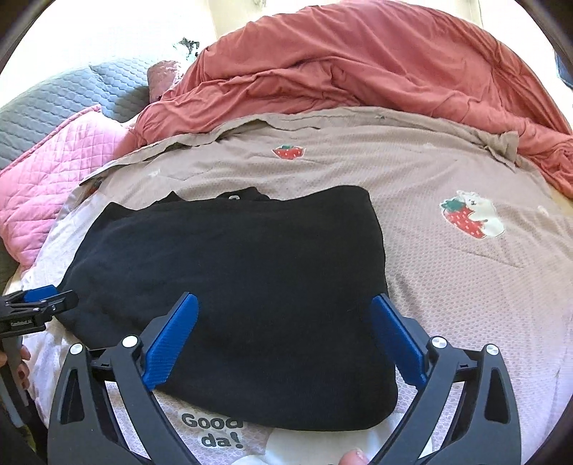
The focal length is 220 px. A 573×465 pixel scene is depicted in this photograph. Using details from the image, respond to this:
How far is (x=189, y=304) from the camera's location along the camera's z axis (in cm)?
10.7

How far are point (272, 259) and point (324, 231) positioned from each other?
5.4cm

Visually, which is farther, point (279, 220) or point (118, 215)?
point (118, 215)

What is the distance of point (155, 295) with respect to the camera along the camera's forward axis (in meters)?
0.166

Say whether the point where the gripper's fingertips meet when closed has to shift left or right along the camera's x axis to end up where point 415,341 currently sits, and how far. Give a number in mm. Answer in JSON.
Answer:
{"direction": "right", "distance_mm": 50}

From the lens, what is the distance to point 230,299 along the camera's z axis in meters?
0.160

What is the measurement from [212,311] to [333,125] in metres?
0.432

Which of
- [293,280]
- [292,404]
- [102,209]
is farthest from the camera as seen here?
[102,209]

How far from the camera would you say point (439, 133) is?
1.119 ft

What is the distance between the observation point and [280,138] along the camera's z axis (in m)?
0.427

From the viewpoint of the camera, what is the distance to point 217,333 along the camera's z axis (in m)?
0.139

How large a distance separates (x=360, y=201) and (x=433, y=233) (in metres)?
0.090

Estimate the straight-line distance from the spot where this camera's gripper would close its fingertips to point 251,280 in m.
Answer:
0.052

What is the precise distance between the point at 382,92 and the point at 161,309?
0.568 m

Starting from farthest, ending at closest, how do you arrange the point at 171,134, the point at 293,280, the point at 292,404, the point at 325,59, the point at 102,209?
the point at 171,134, the point at 325,59, the point at 102,209, the point at 293,280, the point at 292,404

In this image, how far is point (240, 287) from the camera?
6.63 inches

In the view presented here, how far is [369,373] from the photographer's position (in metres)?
0.107

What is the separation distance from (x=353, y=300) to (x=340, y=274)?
0.025 metres

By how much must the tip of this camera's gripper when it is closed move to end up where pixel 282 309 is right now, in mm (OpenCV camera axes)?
(-3, 17, 20)

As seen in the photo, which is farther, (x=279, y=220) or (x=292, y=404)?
(x=279, y=220)

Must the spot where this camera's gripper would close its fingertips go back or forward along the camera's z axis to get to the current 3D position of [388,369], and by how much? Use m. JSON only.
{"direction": "back", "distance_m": 0.025}

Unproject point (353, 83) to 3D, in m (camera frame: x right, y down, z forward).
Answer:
(0.170, -0.374, 0.427)

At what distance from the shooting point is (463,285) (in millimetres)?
145

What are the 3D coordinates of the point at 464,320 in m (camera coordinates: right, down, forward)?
(0.146, 0.069, 0.124)

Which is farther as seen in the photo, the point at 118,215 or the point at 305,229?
the point at 118,215

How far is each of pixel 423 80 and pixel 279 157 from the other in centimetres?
47.1

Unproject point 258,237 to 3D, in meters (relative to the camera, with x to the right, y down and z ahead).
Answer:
(-0.026, 0.002, 0.213)
